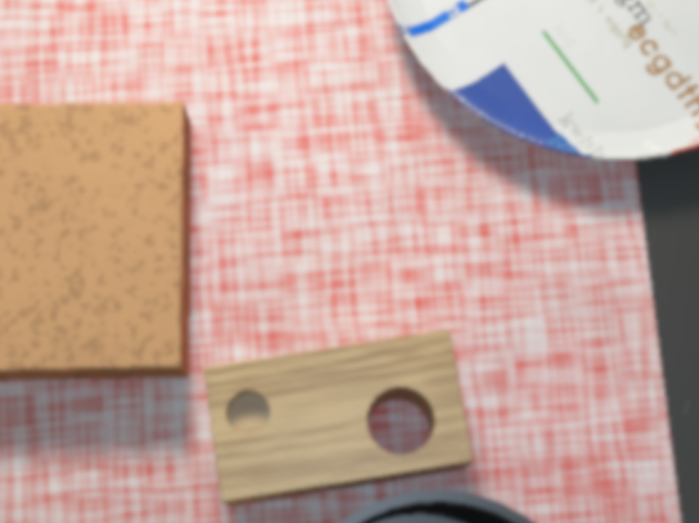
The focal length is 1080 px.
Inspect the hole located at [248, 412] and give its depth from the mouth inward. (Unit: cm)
0.6cm
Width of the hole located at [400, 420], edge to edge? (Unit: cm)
2.3cm
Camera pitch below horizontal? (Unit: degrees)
74 deg
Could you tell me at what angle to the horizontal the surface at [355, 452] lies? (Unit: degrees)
0 deg
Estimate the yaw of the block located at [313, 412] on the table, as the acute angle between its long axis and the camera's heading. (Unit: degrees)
83 deg
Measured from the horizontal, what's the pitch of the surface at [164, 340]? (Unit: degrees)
1 deg
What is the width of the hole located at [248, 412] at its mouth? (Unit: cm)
1.5cm
